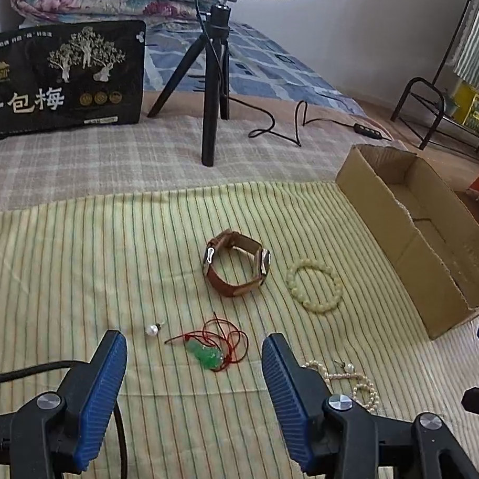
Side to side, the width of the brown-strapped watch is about 0.056m.
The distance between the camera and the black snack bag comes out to 0.335m.
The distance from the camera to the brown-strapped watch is 0.292m.
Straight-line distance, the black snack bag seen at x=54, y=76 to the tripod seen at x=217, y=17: 0.213m.
